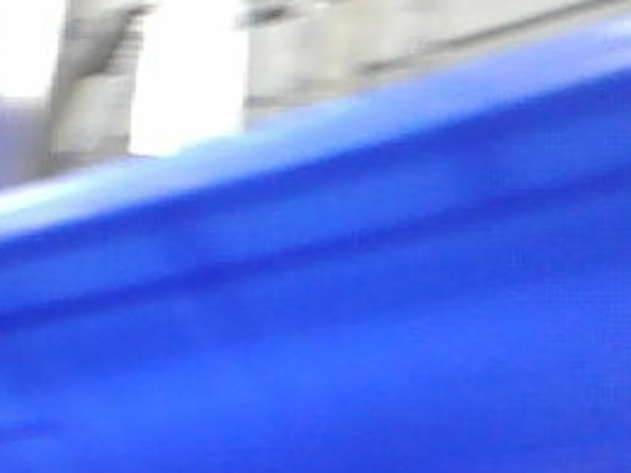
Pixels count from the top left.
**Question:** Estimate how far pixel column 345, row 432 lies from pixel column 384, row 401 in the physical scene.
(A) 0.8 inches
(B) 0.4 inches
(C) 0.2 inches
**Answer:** (A) 0.8 inches

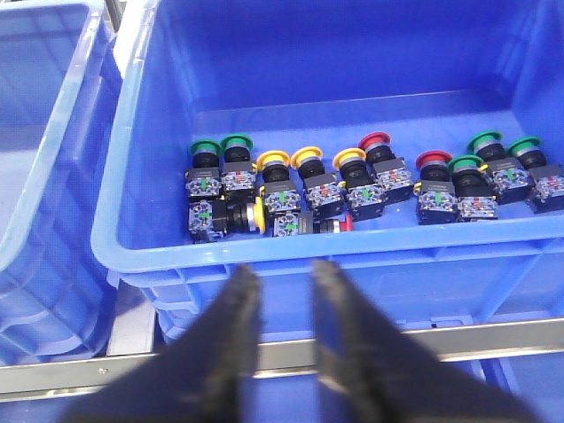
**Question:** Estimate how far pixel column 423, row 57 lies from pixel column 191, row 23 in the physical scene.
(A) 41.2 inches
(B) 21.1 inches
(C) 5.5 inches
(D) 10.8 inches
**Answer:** (D) 10.8 inches

